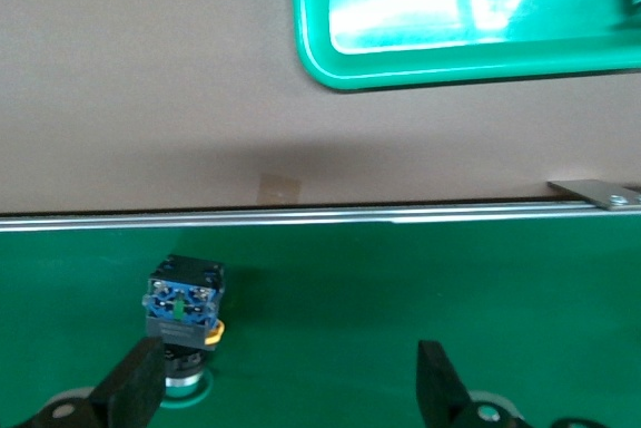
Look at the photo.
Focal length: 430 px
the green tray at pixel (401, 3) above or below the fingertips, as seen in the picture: above
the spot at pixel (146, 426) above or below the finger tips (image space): below
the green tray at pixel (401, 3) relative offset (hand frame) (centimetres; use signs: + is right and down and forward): 6.1, -16.7, 12.8
